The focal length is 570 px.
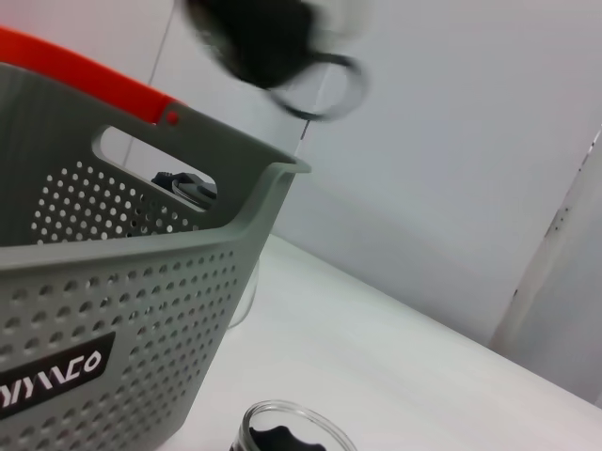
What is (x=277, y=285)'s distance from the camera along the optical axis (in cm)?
73.5

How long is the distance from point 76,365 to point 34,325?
0.036 metres

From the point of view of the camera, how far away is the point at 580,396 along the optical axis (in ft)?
2.809

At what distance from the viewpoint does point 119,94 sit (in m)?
0.419

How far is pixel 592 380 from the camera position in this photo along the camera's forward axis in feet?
2.785

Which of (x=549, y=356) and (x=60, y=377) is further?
(x=549, y=356)

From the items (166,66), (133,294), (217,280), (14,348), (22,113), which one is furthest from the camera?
(166,66)

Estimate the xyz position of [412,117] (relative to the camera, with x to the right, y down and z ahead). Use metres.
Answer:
(0.181, -0.172, 0.887)

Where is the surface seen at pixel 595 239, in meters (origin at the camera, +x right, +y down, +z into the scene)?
(0.432, 0.014, 0.832)

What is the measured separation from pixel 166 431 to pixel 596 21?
0.782 meters

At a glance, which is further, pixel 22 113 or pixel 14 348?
pixel 22 113

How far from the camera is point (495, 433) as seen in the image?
1.858 ft

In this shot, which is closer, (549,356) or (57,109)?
(57,109)

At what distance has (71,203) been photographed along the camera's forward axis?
43.5cm

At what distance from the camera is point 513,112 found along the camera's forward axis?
0.838 meters

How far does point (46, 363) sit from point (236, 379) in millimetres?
276

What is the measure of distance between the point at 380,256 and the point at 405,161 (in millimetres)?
156

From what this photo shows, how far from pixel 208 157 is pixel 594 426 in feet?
1.937

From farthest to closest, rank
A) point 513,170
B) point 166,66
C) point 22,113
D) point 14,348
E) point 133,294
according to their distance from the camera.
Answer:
point 513,170, point 166,66, point 22,113, point 133,294, point 14,348

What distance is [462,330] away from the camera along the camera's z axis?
0.885 metres

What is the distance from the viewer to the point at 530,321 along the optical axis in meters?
0.870

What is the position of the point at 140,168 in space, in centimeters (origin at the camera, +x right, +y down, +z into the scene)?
(-16.8, -6.6, 62.6)

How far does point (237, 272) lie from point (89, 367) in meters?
0.109
